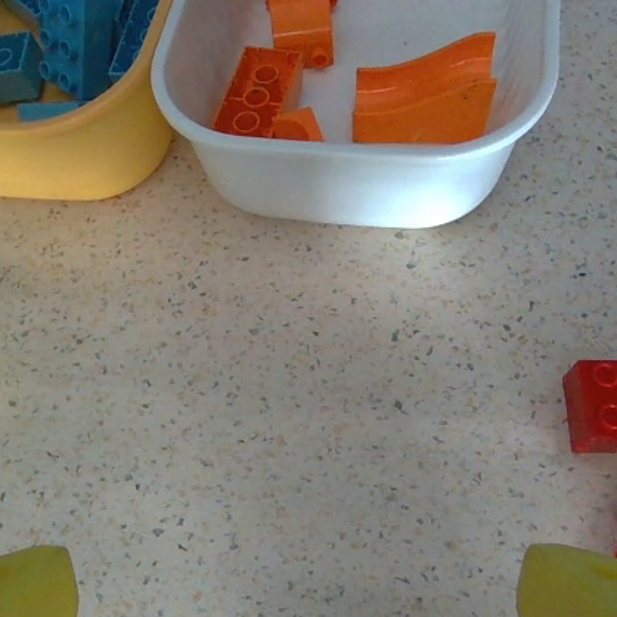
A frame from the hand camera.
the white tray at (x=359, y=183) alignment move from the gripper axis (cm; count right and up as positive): (2.7, 3.3)
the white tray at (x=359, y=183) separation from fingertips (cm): 17.6
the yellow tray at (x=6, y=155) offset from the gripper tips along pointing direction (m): 0.203
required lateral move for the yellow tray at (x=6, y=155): left
